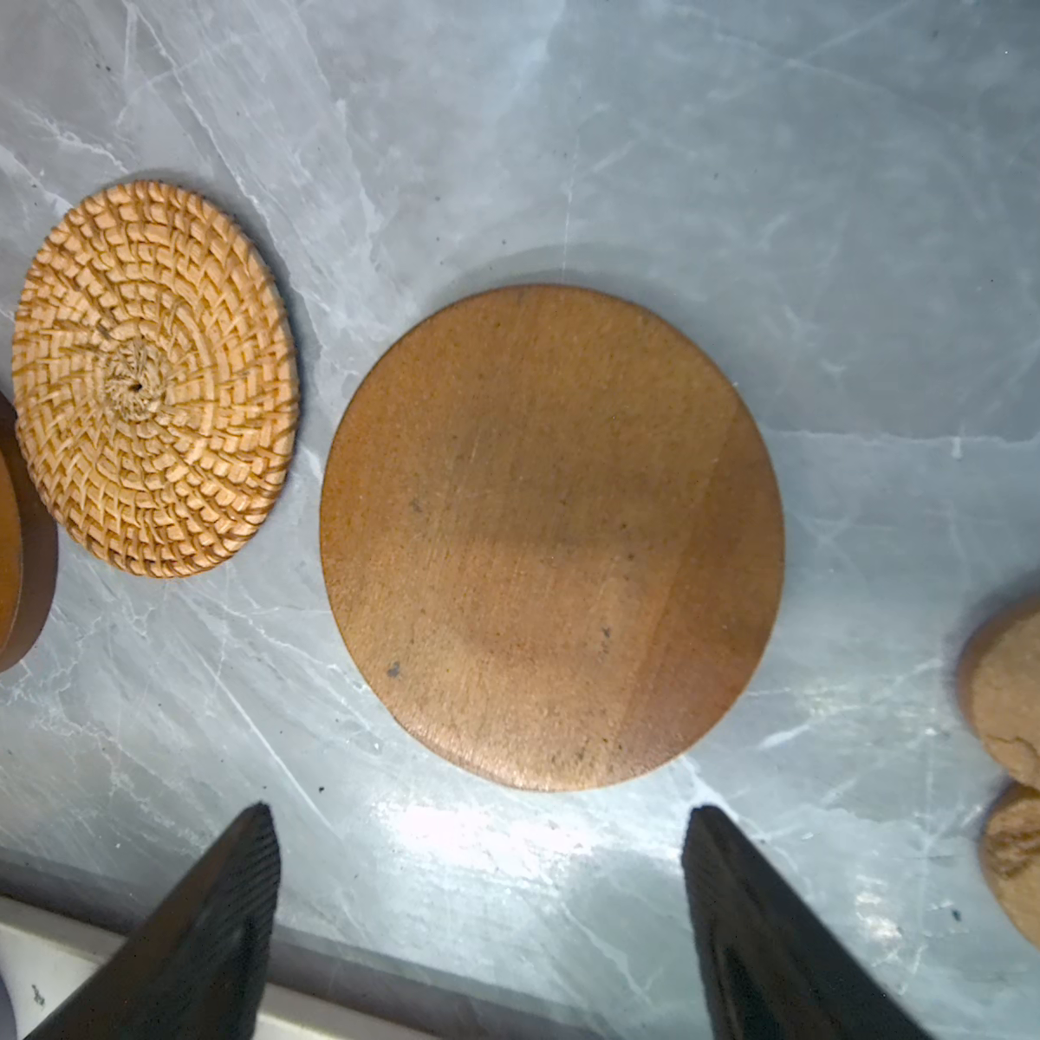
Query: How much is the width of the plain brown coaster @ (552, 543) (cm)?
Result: 11cm
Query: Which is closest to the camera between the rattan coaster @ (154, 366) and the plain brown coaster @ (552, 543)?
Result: the plain brown coaster
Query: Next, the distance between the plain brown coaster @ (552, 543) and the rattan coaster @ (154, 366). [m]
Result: 0.13m
